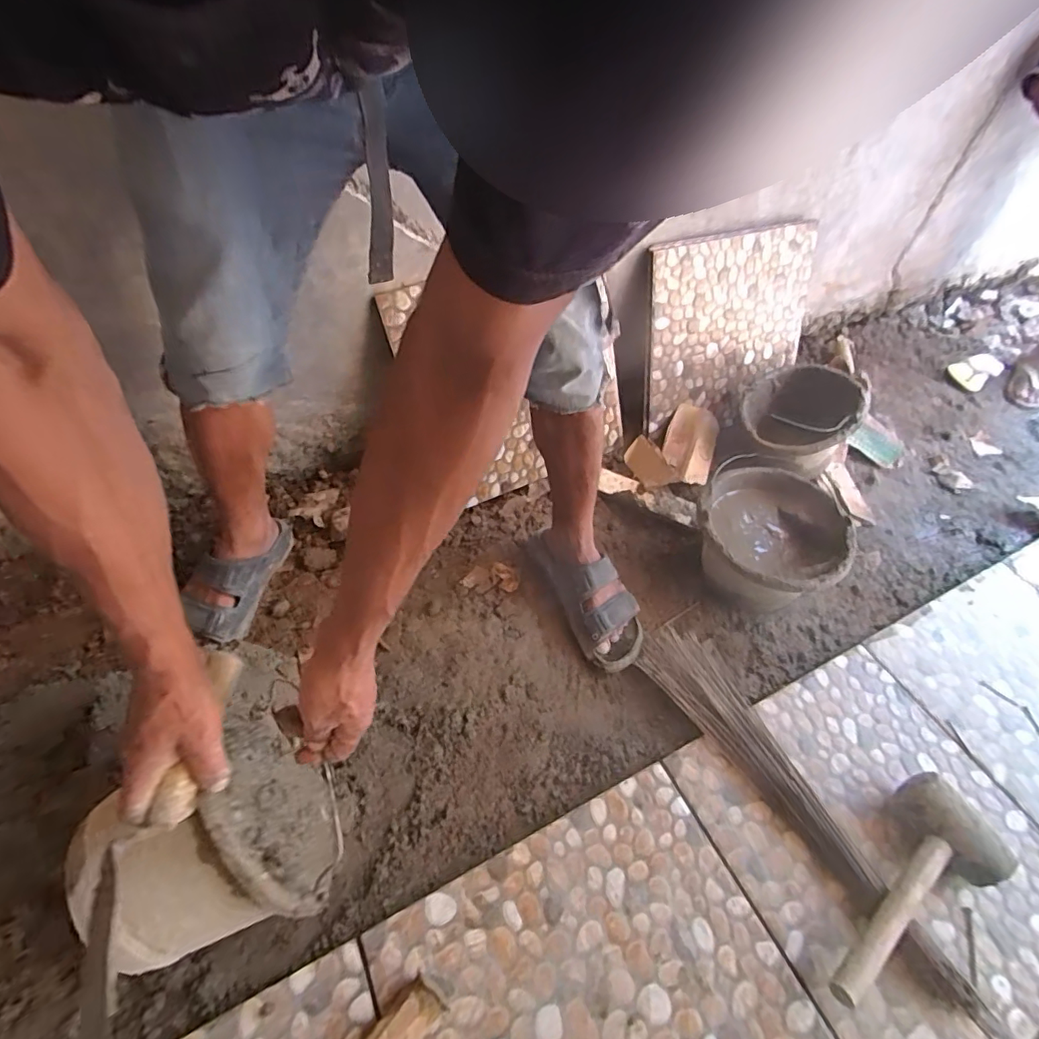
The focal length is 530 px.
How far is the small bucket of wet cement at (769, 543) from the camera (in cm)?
90.2
